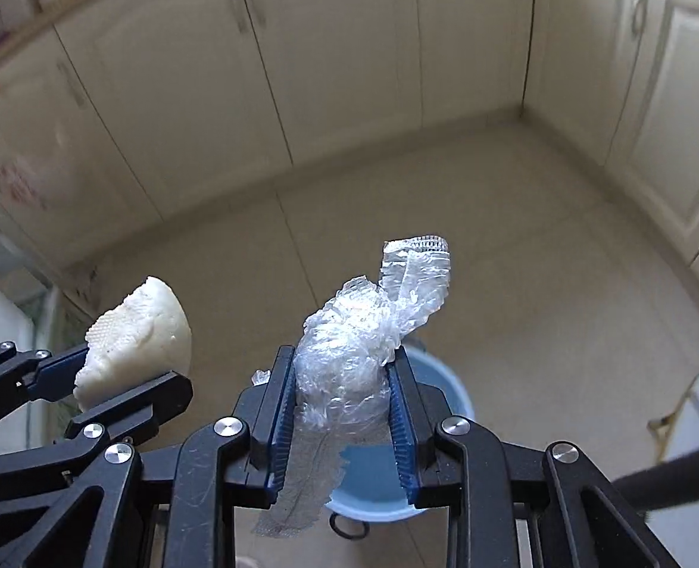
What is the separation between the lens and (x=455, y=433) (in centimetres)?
7.6

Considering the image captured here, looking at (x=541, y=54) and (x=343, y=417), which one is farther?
(x=541, y=54)

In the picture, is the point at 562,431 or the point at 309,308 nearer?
the point at 562,431

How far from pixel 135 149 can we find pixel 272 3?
484 mm

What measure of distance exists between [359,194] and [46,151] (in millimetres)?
875

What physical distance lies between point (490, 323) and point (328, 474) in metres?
0.70

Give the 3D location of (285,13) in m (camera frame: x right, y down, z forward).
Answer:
(-0.137, -0.593, 0.642)

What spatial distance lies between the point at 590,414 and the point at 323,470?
2.385ft

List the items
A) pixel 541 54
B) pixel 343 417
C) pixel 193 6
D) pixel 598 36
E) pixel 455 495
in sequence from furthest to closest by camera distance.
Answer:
1. pixel 541 54
2. pixel 598 36
3. pixel 193 6
4. pixel 343 417
5. pixel 455 495

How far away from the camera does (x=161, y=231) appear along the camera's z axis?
3.254 ft

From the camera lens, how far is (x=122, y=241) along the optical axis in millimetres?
957

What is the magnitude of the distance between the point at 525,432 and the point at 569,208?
25.33 inches

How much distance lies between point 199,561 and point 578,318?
875 millimetres

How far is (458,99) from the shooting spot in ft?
3.27

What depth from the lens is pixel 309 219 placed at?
98.7 centimetres

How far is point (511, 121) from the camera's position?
3.717 ft

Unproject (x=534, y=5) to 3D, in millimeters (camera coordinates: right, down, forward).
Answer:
(575, -830, 770)

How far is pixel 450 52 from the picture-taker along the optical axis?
85.6cm

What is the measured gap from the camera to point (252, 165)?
0.94 m

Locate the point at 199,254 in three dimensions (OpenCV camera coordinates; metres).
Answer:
(-0.420, -0.080, 0.967)

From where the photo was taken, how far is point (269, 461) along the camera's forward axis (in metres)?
0.07

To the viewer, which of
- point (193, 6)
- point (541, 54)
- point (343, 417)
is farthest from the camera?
point (541, 54)

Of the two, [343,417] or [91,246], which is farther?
[91,246]
